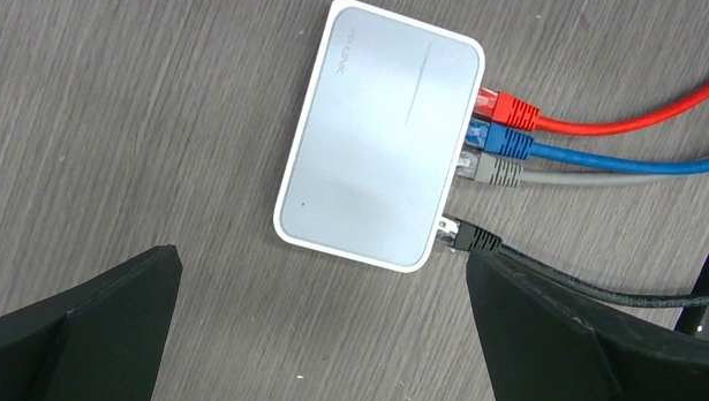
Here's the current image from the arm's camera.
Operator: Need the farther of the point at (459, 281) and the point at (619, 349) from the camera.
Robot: The point at (459, 281).
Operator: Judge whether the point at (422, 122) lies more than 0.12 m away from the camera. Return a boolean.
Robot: True
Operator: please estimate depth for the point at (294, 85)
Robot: 0.223 m.
